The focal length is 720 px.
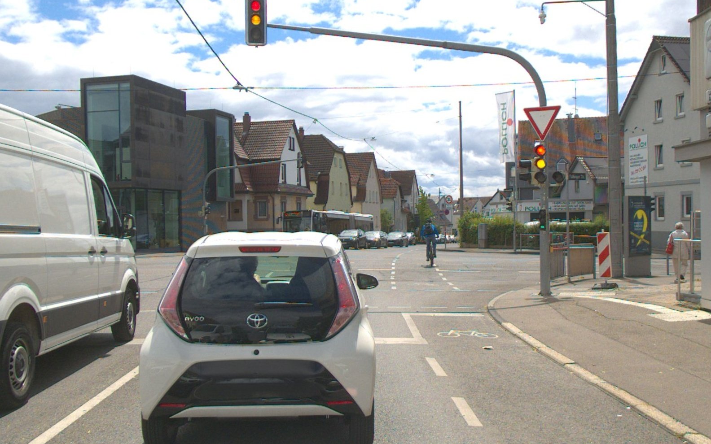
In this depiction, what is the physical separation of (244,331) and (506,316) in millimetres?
8197

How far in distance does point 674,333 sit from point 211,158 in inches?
1762

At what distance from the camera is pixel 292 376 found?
4657 mm

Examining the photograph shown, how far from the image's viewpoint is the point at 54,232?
7.09 meters

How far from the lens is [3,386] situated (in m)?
5.94

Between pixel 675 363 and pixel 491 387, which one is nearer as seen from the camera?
pixel 491 387

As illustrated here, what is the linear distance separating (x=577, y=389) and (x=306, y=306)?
353 centimetres

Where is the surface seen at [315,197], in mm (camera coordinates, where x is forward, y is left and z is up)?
(75244, 4105, 2442)

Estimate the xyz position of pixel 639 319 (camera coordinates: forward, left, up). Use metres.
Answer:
(11.06, -4.36, -1.43)

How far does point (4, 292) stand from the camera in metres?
5.92

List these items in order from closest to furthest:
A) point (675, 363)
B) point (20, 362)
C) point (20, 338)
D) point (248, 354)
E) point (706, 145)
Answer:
1. point (248, 354)
2. point (20, 338)
3. point (20, 362)
4. point (675, 363)
5. point (706, 145)

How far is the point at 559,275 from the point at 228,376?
53.9 feet

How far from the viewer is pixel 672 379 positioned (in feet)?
23.8

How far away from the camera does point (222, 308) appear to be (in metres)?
4.82

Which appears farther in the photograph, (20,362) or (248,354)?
(20,362)

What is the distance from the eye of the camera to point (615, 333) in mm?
9910

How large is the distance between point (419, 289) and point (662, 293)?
5907mm

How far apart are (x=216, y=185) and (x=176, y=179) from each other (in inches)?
212

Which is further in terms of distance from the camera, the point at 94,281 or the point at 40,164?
the point at 94,281

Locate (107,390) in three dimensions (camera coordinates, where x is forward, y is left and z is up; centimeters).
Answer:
(692, 236, -153)

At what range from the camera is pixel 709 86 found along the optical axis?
11258 mm

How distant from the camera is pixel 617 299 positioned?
13814mm

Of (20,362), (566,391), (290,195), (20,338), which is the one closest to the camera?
(20,338)
